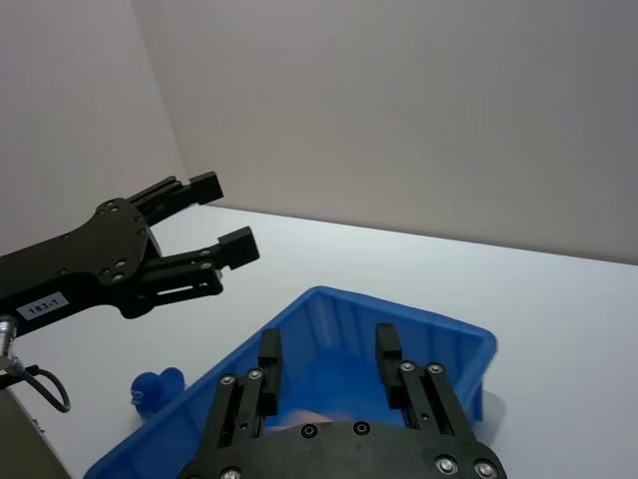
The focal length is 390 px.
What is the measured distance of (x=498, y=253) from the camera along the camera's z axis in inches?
19.90

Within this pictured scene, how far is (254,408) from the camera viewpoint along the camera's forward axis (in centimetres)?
12.3

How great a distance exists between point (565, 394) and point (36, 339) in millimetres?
634

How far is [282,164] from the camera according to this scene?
0.72m

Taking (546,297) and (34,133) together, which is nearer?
(546,297)

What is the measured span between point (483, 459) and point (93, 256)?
19.8 cm

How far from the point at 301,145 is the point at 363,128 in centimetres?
12.8

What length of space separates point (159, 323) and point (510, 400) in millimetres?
419

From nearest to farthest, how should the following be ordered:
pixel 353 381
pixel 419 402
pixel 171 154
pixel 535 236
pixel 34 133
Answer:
1. pixel 419 402
2. pixel 353 381
3. pixel 535 236
4. pixel 34 133
5. pixel 171 154

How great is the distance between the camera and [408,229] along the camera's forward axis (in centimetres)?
61.6

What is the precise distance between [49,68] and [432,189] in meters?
0.66

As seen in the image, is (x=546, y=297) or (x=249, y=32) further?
(x=249, y=32)

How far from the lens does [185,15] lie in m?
0.69

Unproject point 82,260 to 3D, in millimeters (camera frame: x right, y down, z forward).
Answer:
(-122, 11, 203)

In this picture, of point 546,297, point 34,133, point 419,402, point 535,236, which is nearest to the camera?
point 419,402

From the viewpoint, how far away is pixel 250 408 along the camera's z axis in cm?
12.3

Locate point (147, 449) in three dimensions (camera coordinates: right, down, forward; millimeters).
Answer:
(-117, 144, 267)

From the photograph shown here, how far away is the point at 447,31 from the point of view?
1.495ft

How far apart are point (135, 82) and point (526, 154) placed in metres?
0.71

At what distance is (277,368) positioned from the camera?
14.6 cm

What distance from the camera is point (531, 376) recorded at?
0.33 metres

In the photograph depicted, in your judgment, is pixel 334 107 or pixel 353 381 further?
pixel 334 107

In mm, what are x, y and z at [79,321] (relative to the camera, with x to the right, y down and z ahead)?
(-343, 118, 562)
